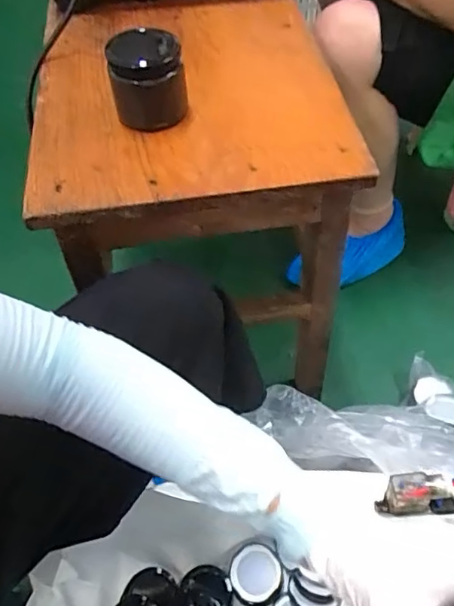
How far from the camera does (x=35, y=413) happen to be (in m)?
0.356

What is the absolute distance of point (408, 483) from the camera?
0.433 metres

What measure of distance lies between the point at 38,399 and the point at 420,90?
66.8cm

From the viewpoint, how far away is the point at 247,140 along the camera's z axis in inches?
19.37

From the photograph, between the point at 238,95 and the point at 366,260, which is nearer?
the point at 238,95

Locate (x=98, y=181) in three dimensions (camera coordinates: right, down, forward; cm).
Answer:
(-10.9, -10.3, 46.5)

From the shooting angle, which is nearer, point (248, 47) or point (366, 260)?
point (248, 47)

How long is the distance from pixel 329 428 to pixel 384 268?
427 mm

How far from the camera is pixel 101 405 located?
1.150 feet

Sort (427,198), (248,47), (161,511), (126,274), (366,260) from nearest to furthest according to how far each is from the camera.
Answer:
(126,274), (248,47), (161,511), (366,260), (427,198)

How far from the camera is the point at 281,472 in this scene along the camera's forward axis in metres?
0.353

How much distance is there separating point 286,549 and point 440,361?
672mm

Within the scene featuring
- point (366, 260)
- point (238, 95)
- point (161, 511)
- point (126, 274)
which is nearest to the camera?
point (126, 274)

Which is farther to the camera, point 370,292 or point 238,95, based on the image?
point 370,292

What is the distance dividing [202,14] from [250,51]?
3.65 inches

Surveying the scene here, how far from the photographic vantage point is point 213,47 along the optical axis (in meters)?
0.584

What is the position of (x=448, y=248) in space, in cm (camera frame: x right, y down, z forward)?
(41.0, -10.1, 99.0)

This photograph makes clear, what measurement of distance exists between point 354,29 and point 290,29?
0.121m

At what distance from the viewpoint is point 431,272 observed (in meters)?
0.967

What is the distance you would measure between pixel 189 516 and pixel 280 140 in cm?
46.0

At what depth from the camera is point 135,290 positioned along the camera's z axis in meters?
0.462

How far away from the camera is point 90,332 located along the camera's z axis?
0.371 metres

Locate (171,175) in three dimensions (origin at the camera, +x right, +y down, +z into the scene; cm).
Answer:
(-4.8, -11.0, 46.7)
